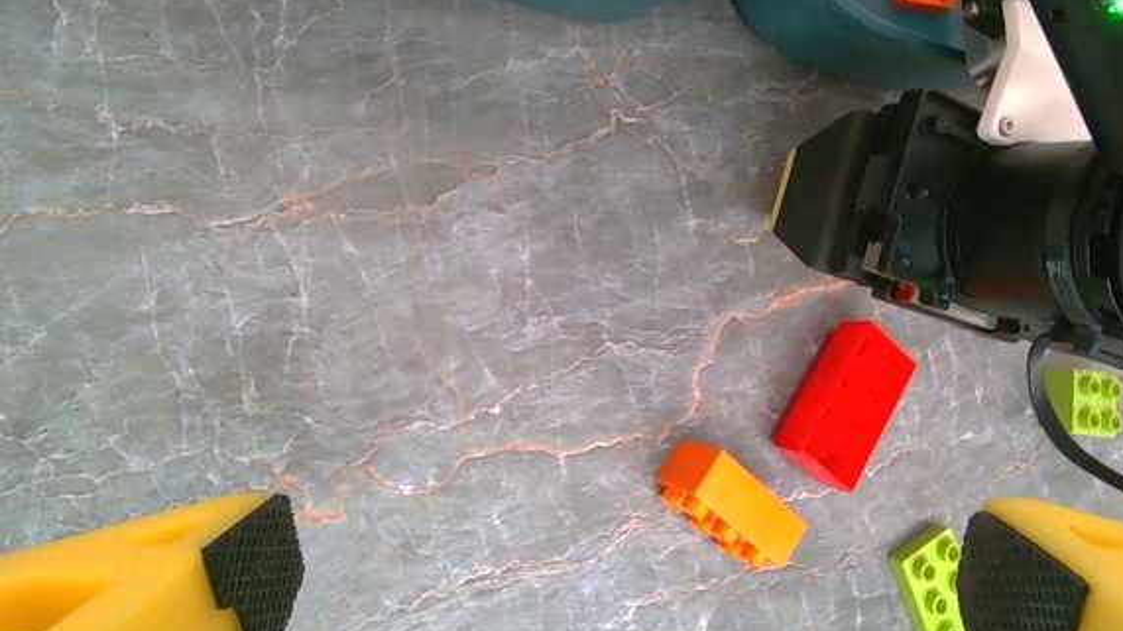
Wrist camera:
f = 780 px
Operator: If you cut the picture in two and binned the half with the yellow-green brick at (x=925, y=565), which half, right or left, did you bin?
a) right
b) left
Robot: a
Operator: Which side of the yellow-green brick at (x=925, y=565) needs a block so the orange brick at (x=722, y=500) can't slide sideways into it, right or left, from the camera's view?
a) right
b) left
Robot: b
